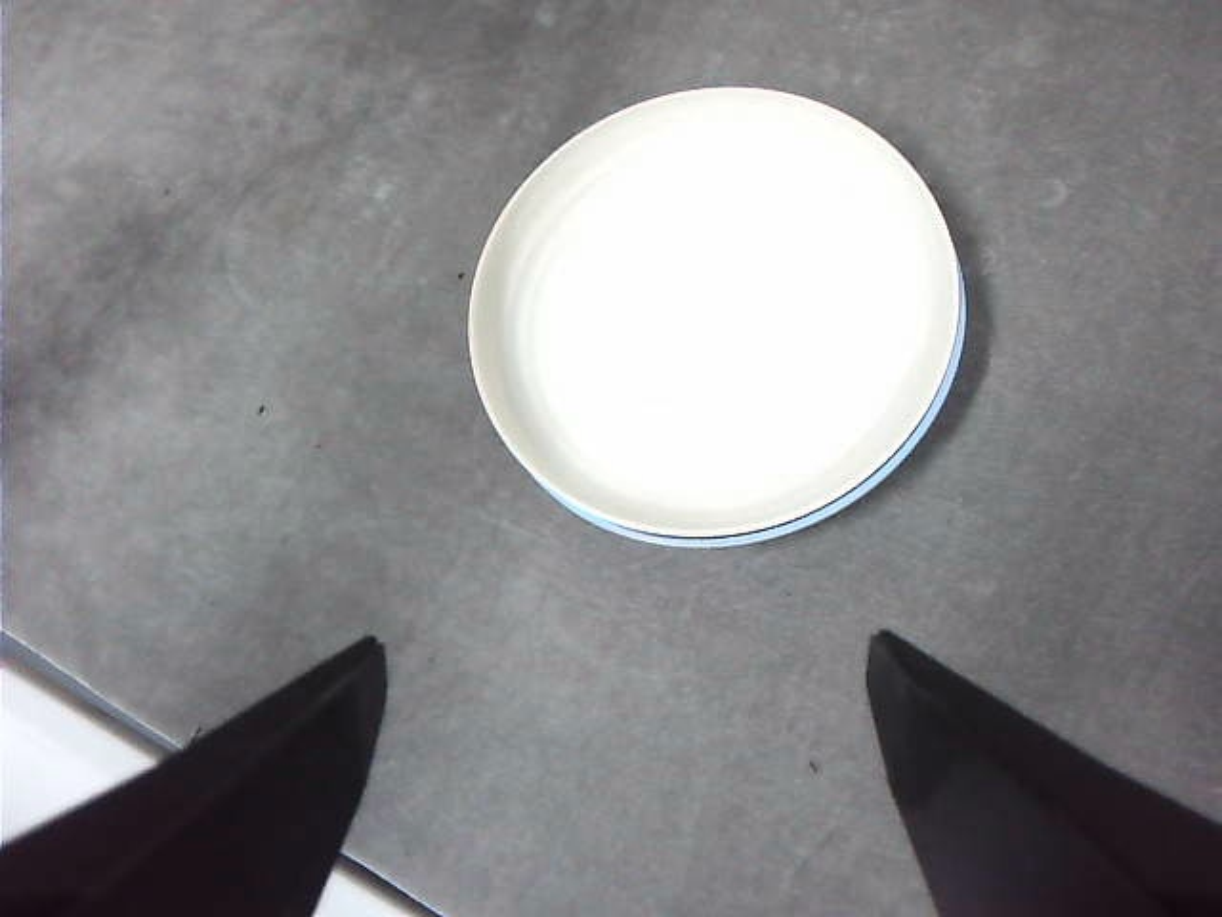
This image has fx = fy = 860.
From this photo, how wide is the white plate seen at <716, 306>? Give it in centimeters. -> 20.5
